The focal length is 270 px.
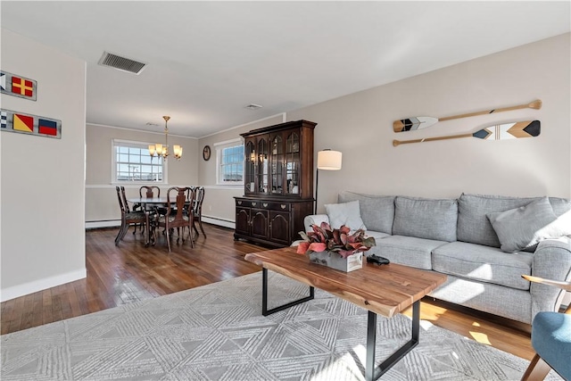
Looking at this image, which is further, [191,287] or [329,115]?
[329,115]

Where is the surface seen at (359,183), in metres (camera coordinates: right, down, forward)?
(1.08, -0.10, 4.01)

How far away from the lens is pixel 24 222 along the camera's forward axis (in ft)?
8.61

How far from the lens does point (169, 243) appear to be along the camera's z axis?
4621mm

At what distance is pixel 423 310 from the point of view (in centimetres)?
237

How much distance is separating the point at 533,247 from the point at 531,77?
1.62m

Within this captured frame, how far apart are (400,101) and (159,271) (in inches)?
145

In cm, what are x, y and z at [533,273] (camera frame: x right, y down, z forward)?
(173, 58, 191)

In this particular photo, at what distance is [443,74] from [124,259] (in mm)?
4700

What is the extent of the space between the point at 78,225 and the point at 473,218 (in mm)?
4152

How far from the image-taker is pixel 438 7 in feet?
6.90

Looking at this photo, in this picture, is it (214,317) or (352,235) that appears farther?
(214,317)

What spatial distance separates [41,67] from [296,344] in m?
3.49

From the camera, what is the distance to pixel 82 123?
10.0 feet

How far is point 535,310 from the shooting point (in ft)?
6.16

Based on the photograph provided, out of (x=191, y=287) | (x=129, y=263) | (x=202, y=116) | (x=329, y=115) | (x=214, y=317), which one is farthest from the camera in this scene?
(x=202, y=116)

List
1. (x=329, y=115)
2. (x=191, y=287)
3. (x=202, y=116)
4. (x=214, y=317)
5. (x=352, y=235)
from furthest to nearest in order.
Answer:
(x=202, y=116), (x=329, y=115), (x=191, y=287), (x=214, y=317), (x=352, y=235)

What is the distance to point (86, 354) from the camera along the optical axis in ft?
5.51

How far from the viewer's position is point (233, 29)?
7.98 ft

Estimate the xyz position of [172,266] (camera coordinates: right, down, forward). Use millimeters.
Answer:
(-1437, 965, 3492)

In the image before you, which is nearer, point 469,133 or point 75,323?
point 75,323

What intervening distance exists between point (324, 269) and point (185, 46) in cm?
249

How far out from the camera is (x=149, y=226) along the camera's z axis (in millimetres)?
4730
